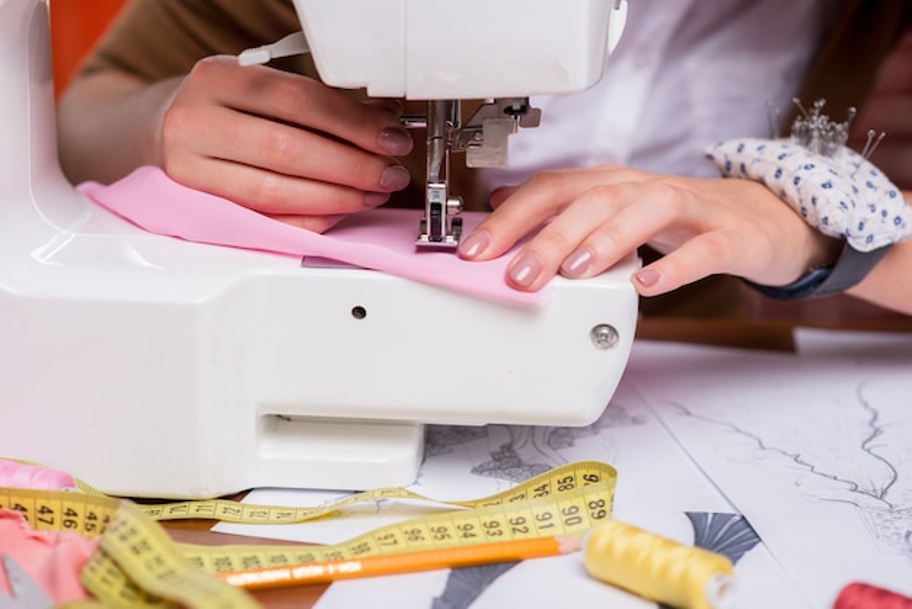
Q1. The orange pencil at (x=401, y=563) — depth? Answer in a sentence.
A1. The depth of the orange pencil at (x=401, y=563) is 0.614 metres.

Q2. how far away is the pink fabric scrap at (x=278, y=236) from the camera in this shot
Answer in a sentence.
A2. The pink fabric scrap at (x=278, y=236) sits 0.672 metres from the camera.

Q3. between the spot at pixel (x=126, y=281) and the spot at pixel (x=101, y=149) which is further from camera
Answer in a sentence.
A3. When the spot at pixel (x=126, y=281) and the spot at pixel (x=101, y=149) are compared by camera distance, the farther is the spot at pixel (x=101, y=149).

Q4. Could you work out the distance between the orange pencil at (x=401, y=563) and the pink fabric scrap at (x=278, y=236)? Reply in plain English.
A4. Straight-line distance, the orange pencil at (x=401, y=563) to the pink fabric scrap at (x=278, y=236): 0.148 metres.

Q5. I want to know how far the spot at pixel (x=126, y=281) is from the spot at pixel (x=101, y=149). Answer in a sentence.
A5. The distance separating the spot at pixel (x=126, y=281) and the spot at pixel (x=101, y=149) is roughly 0.199 metres.

Q6. I want to know how far the spot at pixel (x=740, y=520) is from the camera. Answer in a sentence.
A6. From where the picture was taken, the spot at pixel (x=740, y=520) is about 0.659 metres away.

Q7. Camera-to-spot at pixel (x=57, y=466) range? Answer in a sentence.
A7. The photo places the spot at pixel (x=57, y=466) at a depth of 0.666 metres.

